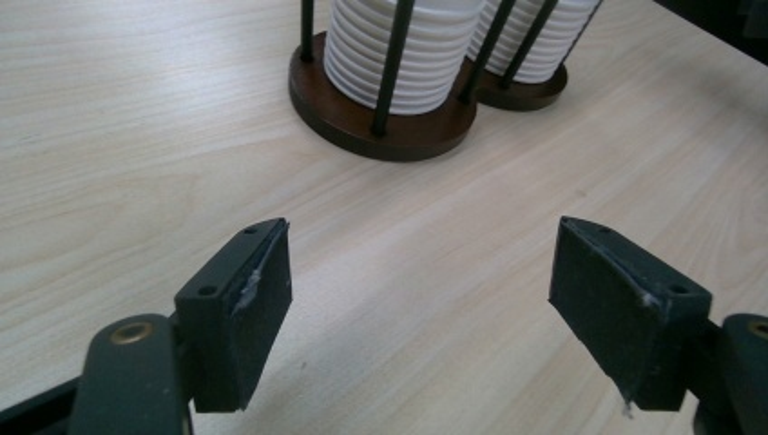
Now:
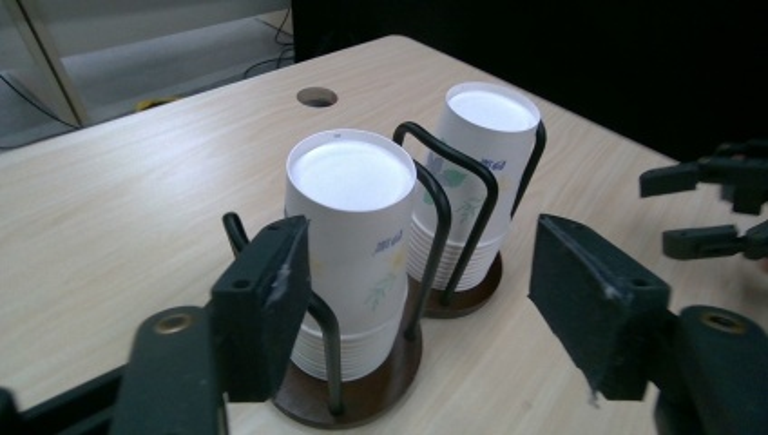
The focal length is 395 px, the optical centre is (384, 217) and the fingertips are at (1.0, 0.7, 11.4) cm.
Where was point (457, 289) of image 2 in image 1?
[516, 78]
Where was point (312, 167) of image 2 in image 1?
out of view
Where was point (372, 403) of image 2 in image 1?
[418, 136]
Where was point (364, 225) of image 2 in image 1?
out of view
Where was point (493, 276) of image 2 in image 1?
[557, 81]
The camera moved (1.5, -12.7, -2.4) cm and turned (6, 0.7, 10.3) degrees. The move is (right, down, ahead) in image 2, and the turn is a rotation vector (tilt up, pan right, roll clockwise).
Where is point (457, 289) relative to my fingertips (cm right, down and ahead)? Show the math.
In image 1: (516, 78)
Lens distortion: small
Without the rotation = (516, 78) rotated by (-6, -0.7, -10.3) degrees = (484, 103)
Parallax in y = 103 − 289 = -186 px
Pixels from centre = 103 − 217 = -114 px
Depth = (focal length × move down − pixels from centre × move ahead) / parallax = (395 × (-12.7) − (-114) × (-2.4)) / (-186) = (-5016.5 − 273.6) / (-186) = -5290.1 / (-186) = 28.4 cm
Right of the camera = (x − centre x) × depth / focal length = (457 − 384) × 28.4 / 395 = 5.2 cm
Down from the camera = (y − centre y) × depth / focal length = (289 − 217) × 28.4 / 395 = 5.2 cm
From the fingertips = (right, down, depth) − fingertips = (5.2, 5.2, 28.4) − (1.0, 0.7, 11.4) = (4.2, 4.5, 17.0) cm
Would the fingertips close on that exact spot? no
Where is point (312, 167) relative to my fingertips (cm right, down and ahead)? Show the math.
In image 1: out of view, so can't triangulate
Depth ≈ 16.3 cm
Right of the camera = (x − centre x) × depth / focal length = (312 − 384) × 16.3 / 395 = -3.0 cm
Down from the camera = (y − centre y) × depth / focal length = (167 − 217) × 16.3 / 395 = -2.1 cm
From the fingertips = (right, down, depth) − fingertips = (-3.0, -2.1, 16.3) − (1.0, 0.7, 11.4) = (-4.0, -2.8, 4.9) cm
Would the fingertips close on that exact spot? no
